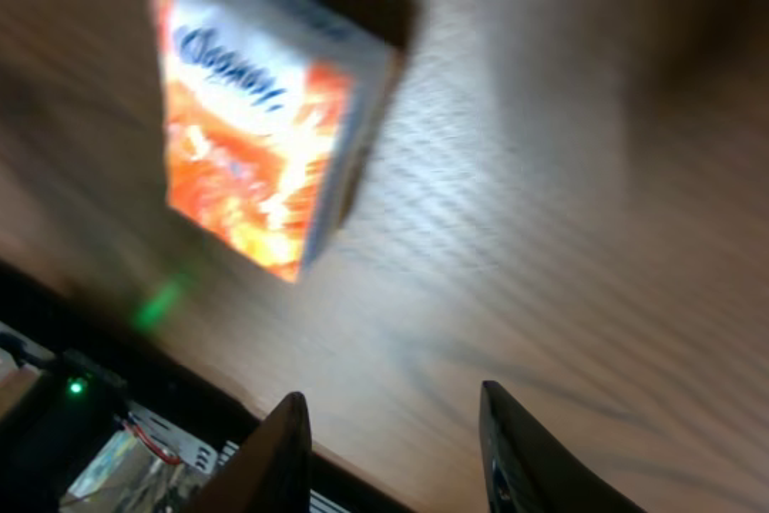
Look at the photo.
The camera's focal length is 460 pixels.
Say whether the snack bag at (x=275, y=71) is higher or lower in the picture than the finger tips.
higher
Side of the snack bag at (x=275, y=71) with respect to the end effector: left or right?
left
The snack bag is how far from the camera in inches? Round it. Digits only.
4
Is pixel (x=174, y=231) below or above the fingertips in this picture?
above
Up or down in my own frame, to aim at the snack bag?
up
